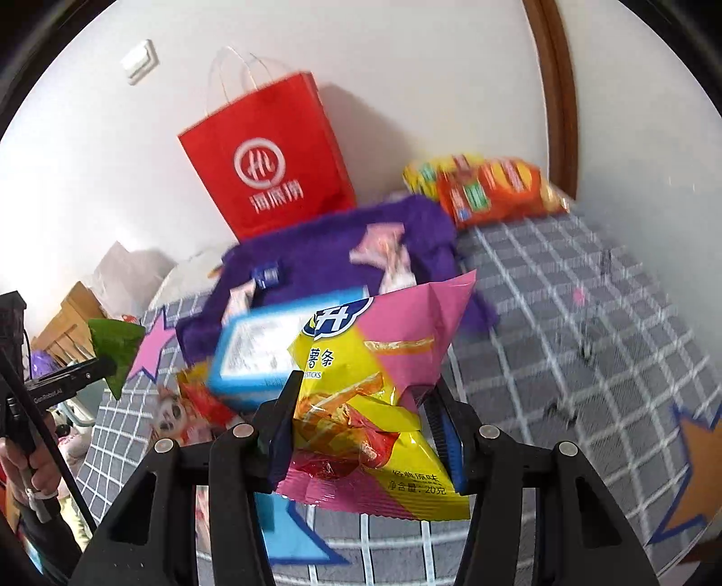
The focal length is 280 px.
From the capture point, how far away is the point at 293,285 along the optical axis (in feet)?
1.216

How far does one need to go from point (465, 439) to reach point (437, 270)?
22.9 centimetres

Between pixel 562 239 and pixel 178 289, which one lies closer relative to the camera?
pixel 562 239

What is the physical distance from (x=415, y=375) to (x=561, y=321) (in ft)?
0.731

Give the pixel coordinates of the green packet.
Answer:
[115, 347]

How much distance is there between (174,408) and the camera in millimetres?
217

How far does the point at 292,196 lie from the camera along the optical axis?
1.370 feet

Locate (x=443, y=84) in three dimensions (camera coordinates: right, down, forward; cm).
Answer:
(14.5, -41.6, 38.1)

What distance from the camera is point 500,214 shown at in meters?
0.338

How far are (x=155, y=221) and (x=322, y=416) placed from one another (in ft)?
2.360

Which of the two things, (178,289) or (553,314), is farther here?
(178,289)

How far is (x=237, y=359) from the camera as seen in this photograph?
0.759ft

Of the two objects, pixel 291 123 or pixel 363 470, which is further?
pixel 291 123

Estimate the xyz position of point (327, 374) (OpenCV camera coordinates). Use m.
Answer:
(-0.013, 0.022, 0.091)

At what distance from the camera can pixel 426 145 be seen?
1.548ft

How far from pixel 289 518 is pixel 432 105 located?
24.84 inches

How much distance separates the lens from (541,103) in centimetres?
38.3

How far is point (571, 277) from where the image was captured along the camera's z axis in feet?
0.839
